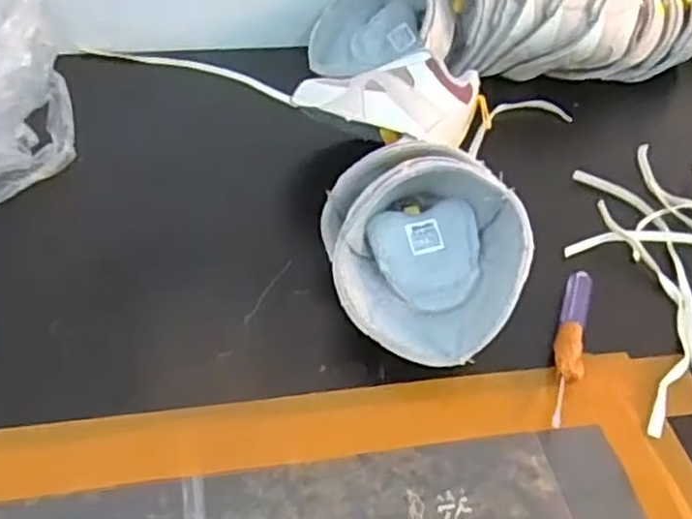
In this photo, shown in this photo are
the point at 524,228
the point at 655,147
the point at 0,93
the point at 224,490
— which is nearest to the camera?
the point at 224,490

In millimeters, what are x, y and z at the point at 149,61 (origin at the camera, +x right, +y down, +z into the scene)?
(-178, -179, 659)

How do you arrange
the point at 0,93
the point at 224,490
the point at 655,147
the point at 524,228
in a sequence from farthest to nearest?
1. the point at 655,147
2. the point at 0,93
3. the point at 524,228
4. the point at 224,490

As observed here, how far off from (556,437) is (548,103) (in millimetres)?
342

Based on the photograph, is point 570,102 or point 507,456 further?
point 570,102

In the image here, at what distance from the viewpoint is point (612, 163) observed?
61.4 cm

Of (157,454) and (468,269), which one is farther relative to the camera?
(468,269)

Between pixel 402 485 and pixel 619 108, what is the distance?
449 millimetres

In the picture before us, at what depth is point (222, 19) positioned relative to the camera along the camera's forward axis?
0.67 meters

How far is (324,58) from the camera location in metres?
0.67

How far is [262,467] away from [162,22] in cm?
43.7

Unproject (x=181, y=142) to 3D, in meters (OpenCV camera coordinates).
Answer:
(-0.151, -0.107, 0.669)

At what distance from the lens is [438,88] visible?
1.645 ft

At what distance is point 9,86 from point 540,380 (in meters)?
0.39

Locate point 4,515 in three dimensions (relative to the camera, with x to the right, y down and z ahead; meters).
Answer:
(-0.166, 0.125, 0.353)

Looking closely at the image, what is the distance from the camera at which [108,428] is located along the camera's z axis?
38.7 centimetres

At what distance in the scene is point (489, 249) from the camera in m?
0.46

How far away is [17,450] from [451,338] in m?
0.24

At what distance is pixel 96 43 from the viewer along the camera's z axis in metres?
0.64

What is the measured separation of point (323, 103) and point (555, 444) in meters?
0.27

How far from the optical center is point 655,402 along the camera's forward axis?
43.5 cm

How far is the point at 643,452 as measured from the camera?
41.1 cm

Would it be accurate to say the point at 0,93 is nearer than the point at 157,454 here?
No
